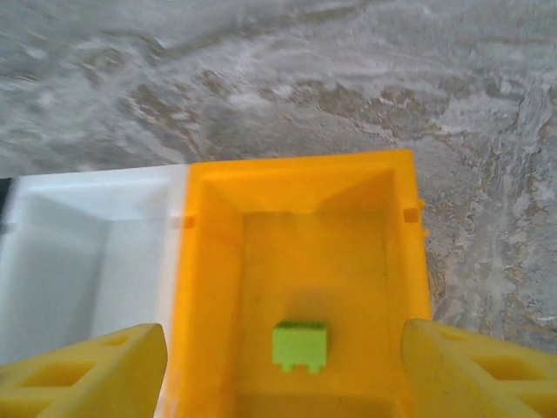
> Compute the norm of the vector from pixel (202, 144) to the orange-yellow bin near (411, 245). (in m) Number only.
0.196
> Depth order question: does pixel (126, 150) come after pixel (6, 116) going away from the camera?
no
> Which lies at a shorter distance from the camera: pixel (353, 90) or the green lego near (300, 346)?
green lego near (300, 346)
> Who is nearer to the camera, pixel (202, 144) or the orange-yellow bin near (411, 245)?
orange-yellow bin near (411, 245)
